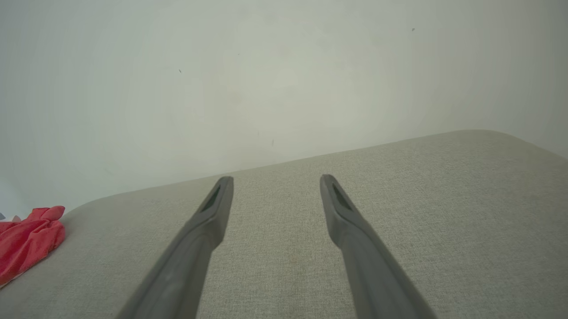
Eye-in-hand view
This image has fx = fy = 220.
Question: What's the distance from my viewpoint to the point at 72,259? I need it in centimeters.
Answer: 33.5 cm.

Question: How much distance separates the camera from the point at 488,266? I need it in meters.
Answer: Around 0.185 m.

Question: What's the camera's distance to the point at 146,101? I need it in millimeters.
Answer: Estimated at 616 mm.

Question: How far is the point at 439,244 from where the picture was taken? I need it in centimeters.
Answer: The point at 439,244 sits about 21.4 cm away.

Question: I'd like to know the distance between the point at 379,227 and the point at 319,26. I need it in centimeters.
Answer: roughly 47.6 cm

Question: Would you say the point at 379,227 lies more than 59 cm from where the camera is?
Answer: no

